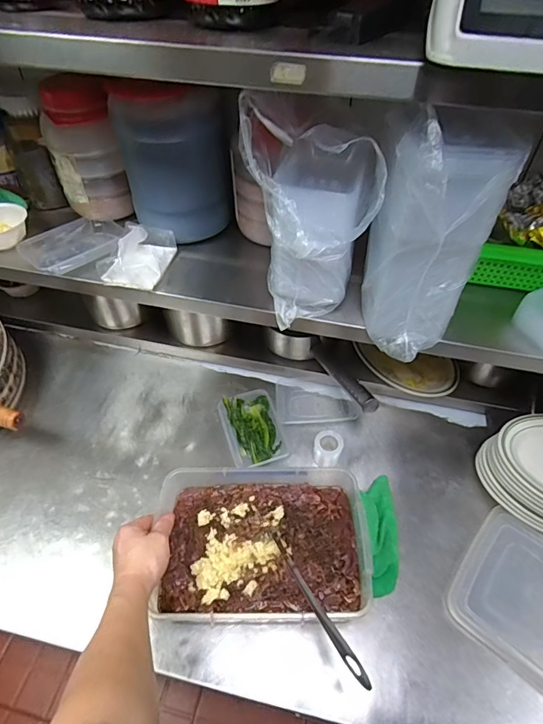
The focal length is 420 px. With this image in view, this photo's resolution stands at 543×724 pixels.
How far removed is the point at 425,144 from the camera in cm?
38.9

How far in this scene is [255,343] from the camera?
0.93m

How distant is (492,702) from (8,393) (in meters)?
0.96

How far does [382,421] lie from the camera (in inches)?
33.24

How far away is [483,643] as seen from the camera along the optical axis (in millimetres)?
599

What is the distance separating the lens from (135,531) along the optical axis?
1.888 ft

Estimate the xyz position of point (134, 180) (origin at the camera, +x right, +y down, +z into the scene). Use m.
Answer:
(-0.229, -0.302, 0.703)

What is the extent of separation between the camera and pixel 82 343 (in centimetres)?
98.9

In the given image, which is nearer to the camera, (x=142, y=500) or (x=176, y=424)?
(x=142, y=500)

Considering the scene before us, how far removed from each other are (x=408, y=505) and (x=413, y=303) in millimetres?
384

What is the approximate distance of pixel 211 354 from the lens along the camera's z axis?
0.95m

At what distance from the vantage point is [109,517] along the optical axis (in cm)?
71.9

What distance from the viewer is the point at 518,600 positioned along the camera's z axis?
25.05 inches

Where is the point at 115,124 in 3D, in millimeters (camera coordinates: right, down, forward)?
(-239, -363, 646)

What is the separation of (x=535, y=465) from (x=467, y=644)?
11.41 inches

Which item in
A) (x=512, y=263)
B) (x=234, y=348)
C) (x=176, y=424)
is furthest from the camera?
(x=234, y=348)

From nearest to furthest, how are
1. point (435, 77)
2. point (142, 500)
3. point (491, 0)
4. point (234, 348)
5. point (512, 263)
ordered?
point (491, 0), point (435, 77), point (512, 263), point (142, 500), point (234, 348)

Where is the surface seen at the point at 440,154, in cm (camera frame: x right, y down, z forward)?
(15.2, -18.6, 37.6)

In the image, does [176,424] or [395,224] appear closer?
[395,224]

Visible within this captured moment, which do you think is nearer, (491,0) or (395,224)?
(491,0)

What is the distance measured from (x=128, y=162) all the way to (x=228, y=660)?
2.519ft

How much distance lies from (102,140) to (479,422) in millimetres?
876

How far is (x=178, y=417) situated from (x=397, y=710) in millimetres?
579
